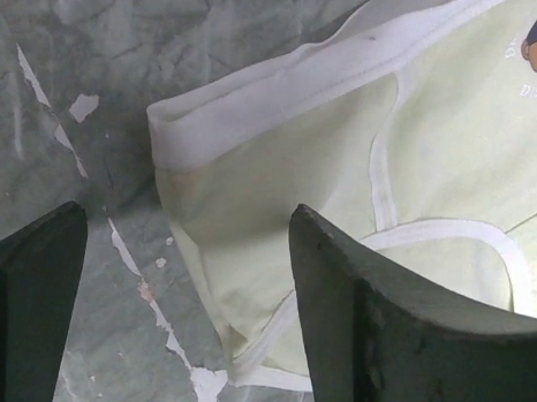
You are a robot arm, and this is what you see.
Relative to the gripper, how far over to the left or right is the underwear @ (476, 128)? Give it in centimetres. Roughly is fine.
The left-right offset of the underwear @ (476, 128) with respect to the end effector is 11 centimetres to the right.

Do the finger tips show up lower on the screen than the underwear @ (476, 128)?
Yes.

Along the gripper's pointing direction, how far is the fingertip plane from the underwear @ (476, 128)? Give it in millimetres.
Measured along the approach axis, the fingertips are short of the underwear @ (476, 128) by 45 millimetres.

